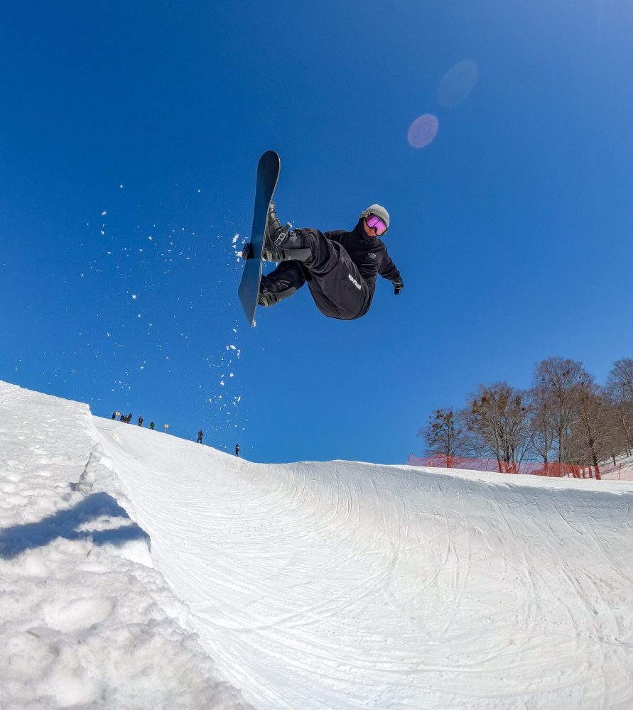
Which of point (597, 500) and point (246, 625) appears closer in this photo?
point (246, 625)

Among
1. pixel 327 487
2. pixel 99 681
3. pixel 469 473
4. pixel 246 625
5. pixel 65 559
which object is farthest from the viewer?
pixel 327 487

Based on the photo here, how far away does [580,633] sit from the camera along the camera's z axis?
450 cm

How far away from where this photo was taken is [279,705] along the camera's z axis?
2.71 meters

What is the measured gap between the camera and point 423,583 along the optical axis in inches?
244

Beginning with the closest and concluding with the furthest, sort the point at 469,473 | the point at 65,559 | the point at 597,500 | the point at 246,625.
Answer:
the point at 65,559 < the point at 246,625 < the point at 597,500 < the point at 469,473

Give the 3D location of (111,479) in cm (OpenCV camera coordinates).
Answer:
(-223, 135, 394)

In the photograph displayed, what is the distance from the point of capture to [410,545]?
25.0 ft

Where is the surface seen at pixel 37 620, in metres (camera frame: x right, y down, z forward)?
(-1.30, 1.23, 1.68)

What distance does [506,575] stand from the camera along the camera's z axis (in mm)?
6023

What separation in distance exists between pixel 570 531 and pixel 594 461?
20965 millimetres

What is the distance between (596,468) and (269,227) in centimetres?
2313

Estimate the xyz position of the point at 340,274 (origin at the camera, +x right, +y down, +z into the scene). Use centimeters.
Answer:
(38, -128, 577)

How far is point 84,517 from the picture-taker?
2.79m

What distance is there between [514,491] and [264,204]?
7.25m

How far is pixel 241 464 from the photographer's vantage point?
19.1 meters

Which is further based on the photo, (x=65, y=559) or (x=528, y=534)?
(x=528, y=534)

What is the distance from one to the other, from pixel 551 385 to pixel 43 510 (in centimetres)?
3122

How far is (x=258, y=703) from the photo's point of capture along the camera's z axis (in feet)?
8.32

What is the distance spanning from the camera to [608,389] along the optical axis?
3222cm

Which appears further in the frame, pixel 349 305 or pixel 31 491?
pixel 349 305

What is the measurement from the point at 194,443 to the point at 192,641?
68.5 ft

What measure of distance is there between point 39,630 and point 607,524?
24.1ft
